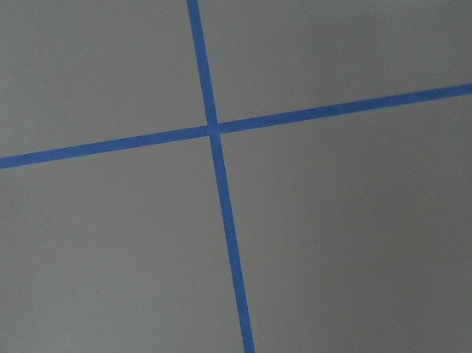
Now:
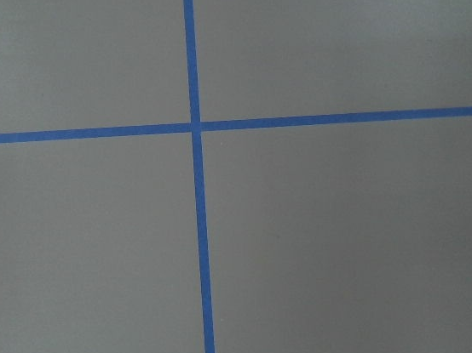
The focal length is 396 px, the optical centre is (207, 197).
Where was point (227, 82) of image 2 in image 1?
[244, 74]
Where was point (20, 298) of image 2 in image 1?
[42, 336]
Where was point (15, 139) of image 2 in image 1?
[13, 164]
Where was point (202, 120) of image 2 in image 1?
[220, 121]
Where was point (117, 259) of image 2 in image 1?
[142, 285]
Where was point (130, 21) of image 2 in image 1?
[126, 13]
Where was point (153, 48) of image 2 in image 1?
[156, 42]
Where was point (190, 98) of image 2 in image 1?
[204, 96]
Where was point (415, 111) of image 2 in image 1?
[459, 87]
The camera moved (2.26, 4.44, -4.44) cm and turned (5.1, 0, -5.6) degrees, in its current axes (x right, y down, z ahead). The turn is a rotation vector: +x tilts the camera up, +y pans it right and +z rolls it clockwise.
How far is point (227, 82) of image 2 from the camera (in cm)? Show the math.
In image 1: (244, 74)
Lens distortion: small
Corrected for the turn = (244, 74) rotated by (-5.1, 0, 5.6) degrees = (253, 116)
Shift in y = 116 - 82 = 34 px
Pixels from centre = 116 - 197 = -81 px
Depth = (focal length · move down - pixels from centre · move ahead) / shift = (396 · 4.44 - (-81) · (-4.44)) / 34 = (1758.24 - 359.64) / 34 = 1398.6 / 34 = 41.1 cm
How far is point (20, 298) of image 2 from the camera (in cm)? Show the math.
In image 1: (42, 336)
Lens distortion: small
Corrected for the turn = (42, 336) rotated by (-5.1, 0, 5.6) degrees = (21, 359)
Shift in y = 359 - 298 = 61 px
Pixels from centre = 359 - 197 = 162 px
Depth = (focal length · move down - pixels from centre · move ahead) / shift = (396 · 4.44 - 162 · (-4.44)) / 61 = (1758.24 - (-719.28)) / 61 = 2477.52 / 61 = 40.6 cm
